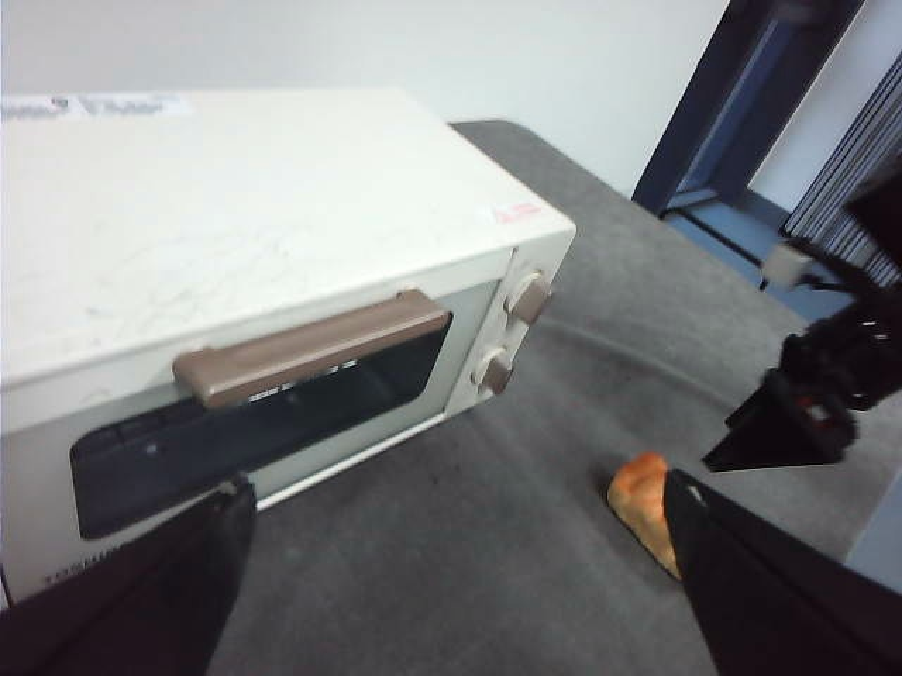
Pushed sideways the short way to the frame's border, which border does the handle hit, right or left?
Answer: Left
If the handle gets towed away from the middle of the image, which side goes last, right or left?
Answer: Right
